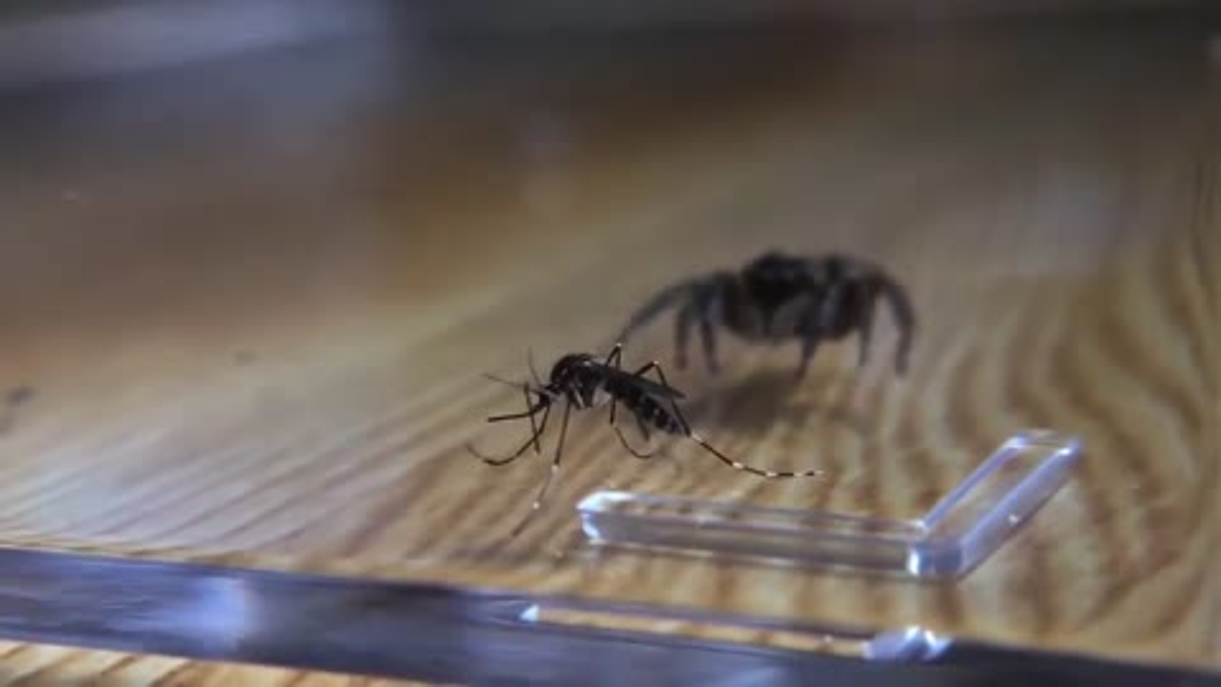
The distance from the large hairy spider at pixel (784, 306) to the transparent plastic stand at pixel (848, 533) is 0.030 meters.
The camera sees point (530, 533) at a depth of 0.081 meters.
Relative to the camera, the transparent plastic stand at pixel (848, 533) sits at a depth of 0.080 meters.
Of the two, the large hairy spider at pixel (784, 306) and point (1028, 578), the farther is the large hairy spider at pixel (784, 306).
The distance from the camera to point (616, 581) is 0.077 meters.
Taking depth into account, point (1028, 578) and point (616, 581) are 0.012 meters apart.
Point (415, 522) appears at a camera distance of 0.082 meters.
